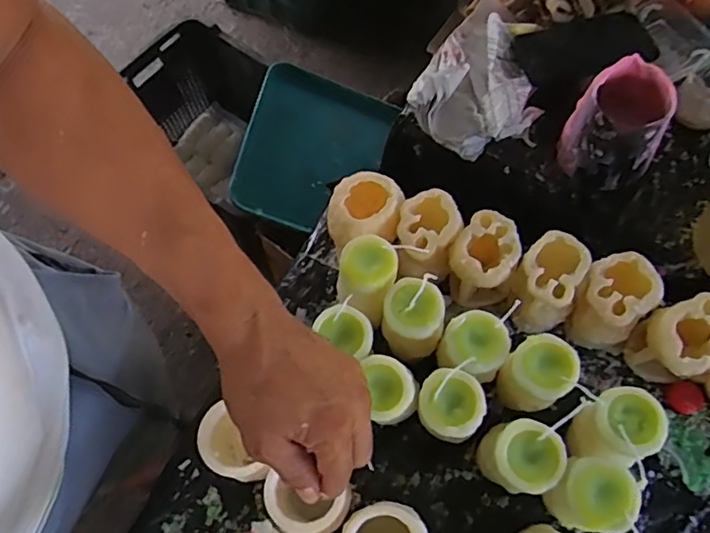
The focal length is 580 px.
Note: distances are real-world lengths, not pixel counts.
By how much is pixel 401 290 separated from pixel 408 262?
7.0 centimetres

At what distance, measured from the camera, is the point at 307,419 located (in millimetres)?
347

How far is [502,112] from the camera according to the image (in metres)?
0.645

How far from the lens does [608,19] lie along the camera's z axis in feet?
2.327

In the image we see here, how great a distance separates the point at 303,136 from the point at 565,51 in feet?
2.091

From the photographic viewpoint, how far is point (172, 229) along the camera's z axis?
0.358 m

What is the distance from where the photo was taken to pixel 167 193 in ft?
1.182

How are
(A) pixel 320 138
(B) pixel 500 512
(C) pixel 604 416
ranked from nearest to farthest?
(C) pixel 604 416
(B) pixel 500 512
(A) pixel 320 138

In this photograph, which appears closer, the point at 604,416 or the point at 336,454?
the point at 336,454

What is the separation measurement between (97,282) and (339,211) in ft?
0.736

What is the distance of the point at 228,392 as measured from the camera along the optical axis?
360 mm

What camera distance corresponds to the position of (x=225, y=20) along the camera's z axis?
1917mm

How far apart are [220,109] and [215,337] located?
138.5cm

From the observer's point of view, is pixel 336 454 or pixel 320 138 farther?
pixel 320 138

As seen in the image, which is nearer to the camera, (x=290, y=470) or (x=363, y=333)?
(x=290, y=470)

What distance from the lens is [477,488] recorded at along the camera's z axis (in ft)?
1.742

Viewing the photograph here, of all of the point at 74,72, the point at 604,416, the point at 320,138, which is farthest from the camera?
the point at 320,138

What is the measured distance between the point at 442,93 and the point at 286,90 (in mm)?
661

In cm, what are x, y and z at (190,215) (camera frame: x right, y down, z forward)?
(-10.4, -3.2, 36.4)

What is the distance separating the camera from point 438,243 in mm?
544

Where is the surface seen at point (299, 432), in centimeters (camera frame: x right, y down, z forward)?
(-3.3, 10.1, 35.1)

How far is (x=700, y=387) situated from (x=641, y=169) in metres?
0.230

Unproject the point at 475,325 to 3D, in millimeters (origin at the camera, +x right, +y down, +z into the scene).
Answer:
(99, 48, 477)
